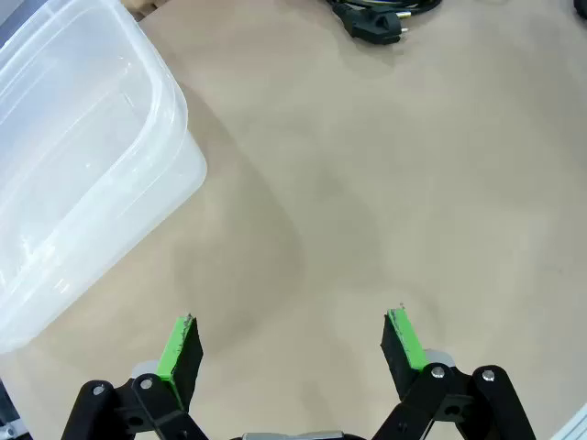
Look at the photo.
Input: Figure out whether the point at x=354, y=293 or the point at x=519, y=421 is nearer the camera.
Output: the point at x=519, y=421
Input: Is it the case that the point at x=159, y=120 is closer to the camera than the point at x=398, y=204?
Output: yep
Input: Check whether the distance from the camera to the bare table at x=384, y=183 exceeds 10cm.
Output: yep
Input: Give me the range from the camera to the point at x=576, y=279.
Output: 21.4cm
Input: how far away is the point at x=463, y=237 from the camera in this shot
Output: 23.2cm
